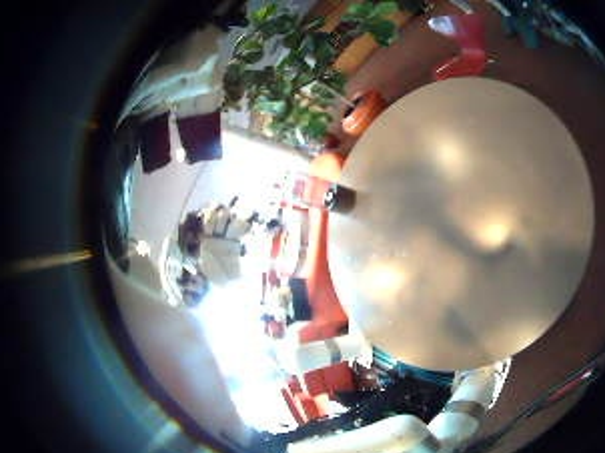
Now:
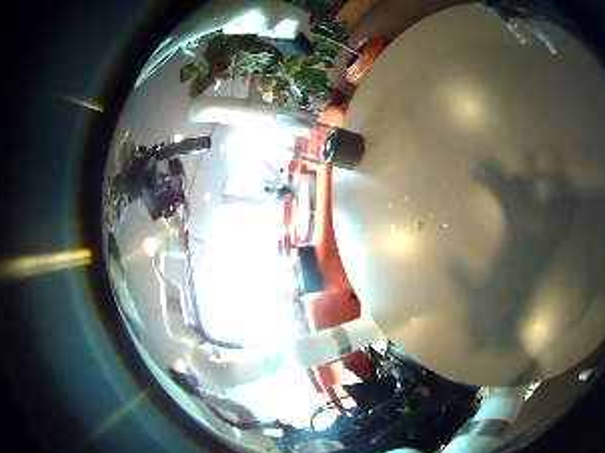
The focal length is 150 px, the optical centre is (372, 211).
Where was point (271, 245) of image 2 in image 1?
[257, 275]
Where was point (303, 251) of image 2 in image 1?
[294, 283]
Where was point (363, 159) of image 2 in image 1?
[355, 208]
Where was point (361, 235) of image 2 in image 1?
[351, 265]
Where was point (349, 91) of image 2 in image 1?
[343, 138]
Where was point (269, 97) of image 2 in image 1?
[270, 132]
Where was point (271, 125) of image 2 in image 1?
[269, 157]
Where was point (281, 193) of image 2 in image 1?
[270, 226]
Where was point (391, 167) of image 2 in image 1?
[375, 217]
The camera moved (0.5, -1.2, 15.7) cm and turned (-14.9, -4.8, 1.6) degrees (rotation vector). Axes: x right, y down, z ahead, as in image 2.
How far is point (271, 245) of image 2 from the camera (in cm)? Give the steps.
Match in image 1: (257, 275)
Lens distortion: too large to triangulate
Depth by eye ~ 439.2 cm
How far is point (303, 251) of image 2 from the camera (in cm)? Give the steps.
Match in image 1: (294, 283)
Lens distortion: too large to triangulate
Depth by eye ~ 107.4 cm
